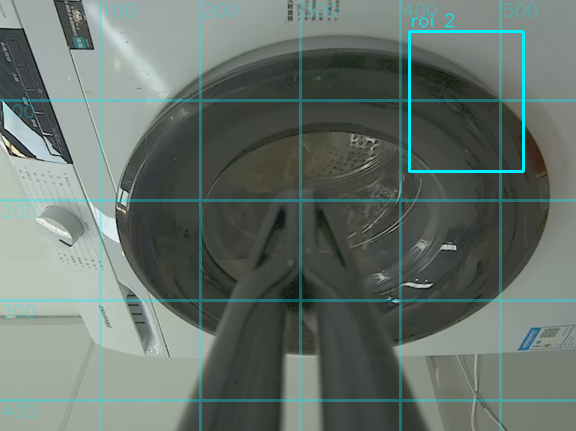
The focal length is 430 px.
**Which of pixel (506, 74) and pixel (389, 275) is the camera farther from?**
pixel (389, 275)

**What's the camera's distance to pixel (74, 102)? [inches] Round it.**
17 in

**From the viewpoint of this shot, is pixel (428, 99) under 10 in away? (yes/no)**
no

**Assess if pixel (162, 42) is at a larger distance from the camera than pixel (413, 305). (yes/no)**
no

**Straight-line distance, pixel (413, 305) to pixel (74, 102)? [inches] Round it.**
20 in

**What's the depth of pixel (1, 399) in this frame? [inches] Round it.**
59 in

